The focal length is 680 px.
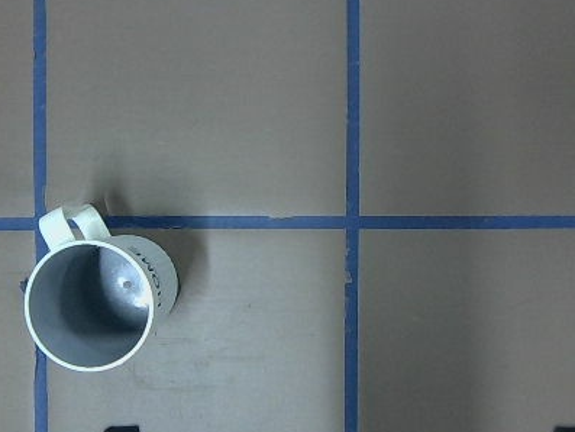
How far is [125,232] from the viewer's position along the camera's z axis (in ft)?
1.722

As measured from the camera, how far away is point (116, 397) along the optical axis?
1.746ft

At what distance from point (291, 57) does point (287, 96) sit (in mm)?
29

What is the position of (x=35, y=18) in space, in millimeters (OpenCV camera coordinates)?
(-191, -150, 512)

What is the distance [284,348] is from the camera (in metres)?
0.525

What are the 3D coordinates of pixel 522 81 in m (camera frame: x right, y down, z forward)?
(0.176, -0.101, 0.504)

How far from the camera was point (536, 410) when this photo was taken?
52.3cm

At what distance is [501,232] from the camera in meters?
0.514

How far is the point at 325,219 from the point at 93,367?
7.78 inches

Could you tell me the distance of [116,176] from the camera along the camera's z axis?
521mm

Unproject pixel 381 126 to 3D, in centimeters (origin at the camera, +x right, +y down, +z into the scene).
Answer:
(7.1, -6.7, 51.1)

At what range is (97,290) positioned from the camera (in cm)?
52.3

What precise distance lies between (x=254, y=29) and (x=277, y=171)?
0.108 meters

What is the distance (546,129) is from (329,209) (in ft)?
0.572

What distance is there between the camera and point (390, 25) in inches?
19.84

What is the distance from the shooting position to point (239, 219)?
52.0cm

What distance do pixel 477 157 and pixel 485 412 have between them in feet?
0.644

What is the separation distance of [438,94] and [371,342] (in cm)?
19.5
